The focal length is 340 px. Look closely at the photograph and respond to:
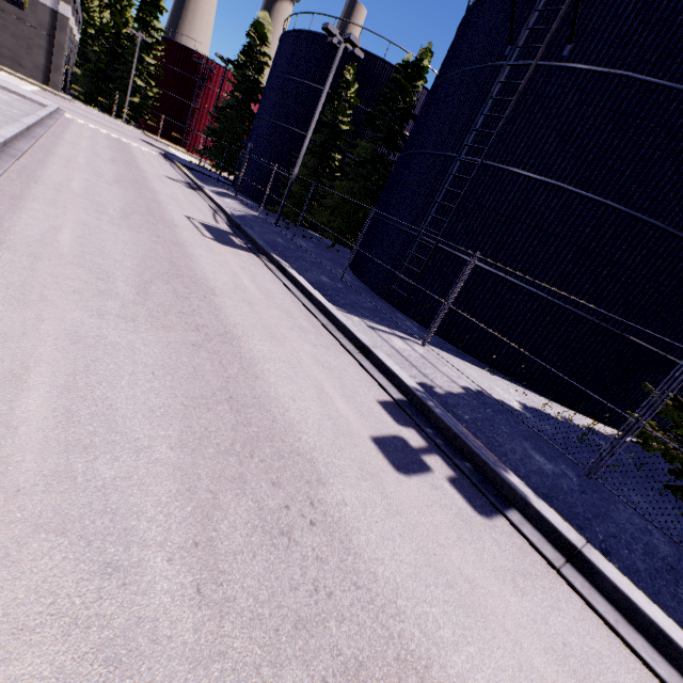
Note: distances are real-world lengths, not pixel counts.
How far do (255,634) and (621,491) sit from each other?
830 centimetres

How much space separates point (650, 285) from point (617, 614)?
10.2 metres

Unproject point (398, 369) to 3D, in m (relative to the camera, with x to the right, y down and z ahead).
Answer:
(1.23, 0.61, 7.37)

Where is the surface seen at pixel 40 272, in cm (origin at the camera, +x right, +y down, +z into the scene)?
(-454, -104, 514)

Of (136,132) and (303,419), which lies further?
(136,132)

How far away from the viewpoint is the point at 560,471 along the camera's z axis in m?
6.86

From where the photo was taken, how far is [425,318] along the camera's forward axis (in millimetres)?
13273

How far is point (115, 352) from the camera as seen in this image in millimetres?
4297

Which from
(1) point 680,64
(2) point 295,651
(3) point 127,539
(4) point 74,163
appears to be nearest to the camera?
(2) point 295,651

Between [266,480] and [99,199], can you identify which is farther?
[99,199]

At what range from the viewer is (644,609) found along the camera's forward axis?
393cm

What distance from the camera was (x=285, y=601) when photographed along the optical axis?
2.62m

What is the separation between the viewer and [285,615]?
8.32ft

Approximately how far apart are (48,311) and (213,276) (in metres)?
4.12

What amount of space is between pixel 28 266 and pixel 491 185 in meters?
12.7

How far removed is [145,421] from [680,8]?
15.6 metres

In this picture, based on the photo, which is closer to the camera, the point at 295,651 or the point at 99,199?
the point at 295,651

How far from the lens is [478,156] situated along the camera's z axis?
1212 cm

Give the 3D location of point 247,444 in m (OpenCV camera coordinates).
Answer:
(-1.08, 1.17, 3.89)

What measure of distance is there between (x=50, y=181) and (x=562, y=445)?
590 inches

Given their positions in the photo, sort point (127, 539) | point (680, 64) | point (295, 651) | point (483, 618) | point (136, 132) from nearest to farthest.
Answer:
1. point (295, 651)
2. point (127, 539)
3. point (483, 618)
4. point (680, 64)
5. point (136, 132)

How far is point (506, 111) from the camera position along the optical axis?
1126cm

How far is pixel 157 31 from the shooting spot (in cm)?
4434
